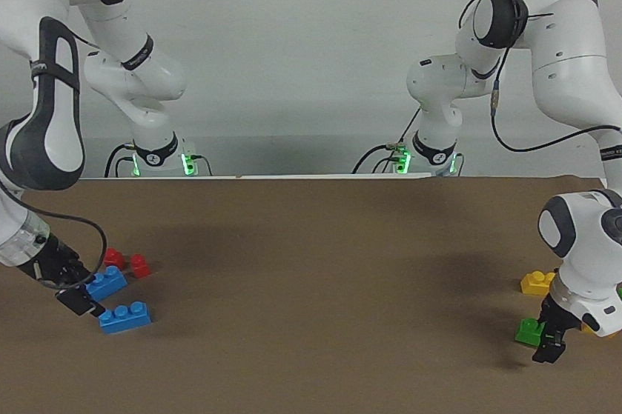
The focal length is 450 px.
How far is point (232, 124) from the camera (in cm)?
185.0
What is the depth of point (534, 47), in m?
0.78
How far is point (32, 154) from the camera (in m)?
0.61
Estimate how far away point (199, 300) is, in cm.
101.5
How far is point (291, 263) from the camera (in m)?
1.08
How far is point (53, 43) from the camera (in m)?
0.65
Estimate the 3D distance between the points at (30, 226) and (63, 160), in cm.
12.2
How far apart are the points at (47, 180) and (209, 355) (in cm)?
46.4
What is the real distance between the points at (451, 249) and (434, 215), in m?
0.11
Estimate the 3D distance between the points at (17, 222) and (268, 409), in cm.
53.3
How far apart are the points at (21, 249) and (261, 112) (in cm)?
130.9
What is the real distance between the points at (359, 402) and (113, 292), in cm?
58.6
